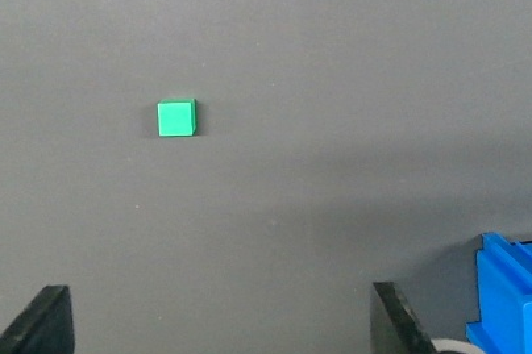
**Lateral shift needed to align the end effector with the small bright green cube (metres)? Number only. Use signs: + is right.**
-0.073

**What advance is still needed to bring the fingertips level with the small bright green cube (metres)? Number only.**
0.382

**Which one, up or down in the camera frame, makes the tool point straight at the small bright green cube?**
up

